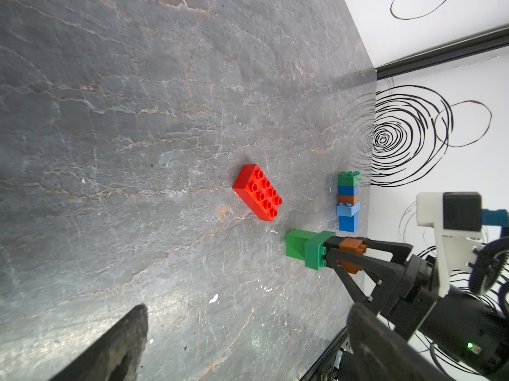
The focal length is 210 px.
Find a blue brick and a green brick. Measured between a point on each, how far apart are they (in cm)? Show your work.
Blue brick: pixel (346, 209), depth ~ 45.7 cm
Green brick: pixel (348, 179), depth ~ 45.8 cm
Difference across the image ~ 6.1 cm
Depth difference = 45.8 - 45.7 = 0.1 cm
Straight-line distance = sqrt(difference across the image**2 + depth difference**2) = sqrt(6.1**2 + 0.1**2) = 6.1 cm
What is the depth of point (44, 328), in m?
0.123
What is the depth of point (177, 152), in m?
0.182
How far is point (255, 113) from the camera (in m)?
0.255
